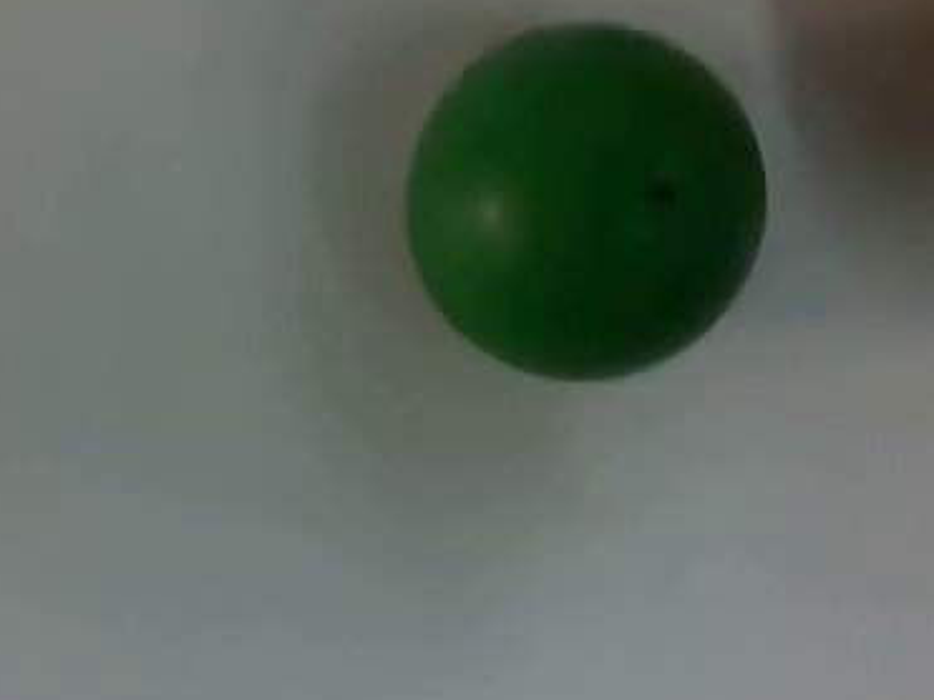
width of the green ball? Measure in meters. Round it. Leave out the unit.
0.04
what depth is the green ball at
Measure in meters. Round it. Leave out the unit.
0.18
